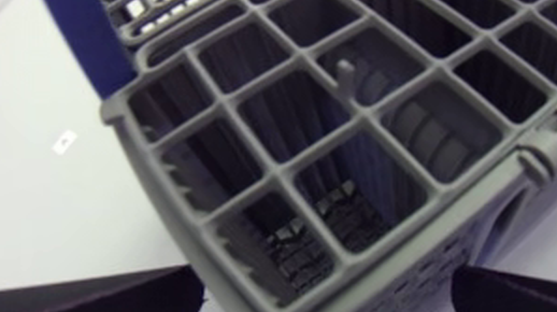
How much distance separates the camera from the spot at [509, 284]? A rough figure will do. 71 millimetres
How much distance separates the camera from the spot at [66, 152]? A rough figure will do. 271 millimetres
How much distance separates the camera from the spot at [19, 105]? A rough figure will do. 327 millimetres
How much distance separates the camera from the spot at [460, 288]? A rough figure will do. 96 millimetres
How much distance separates the camera from the spot at [546, 264]? A rough figure will do. 151 millimetres
How much distance separates the camera from the spot at [83, 77]? A rough figure will do. 313 millimetres
Please give distance of the spot at [19, 105] from the spot at [38, 208]. A rough figure will do. 129 millimetres
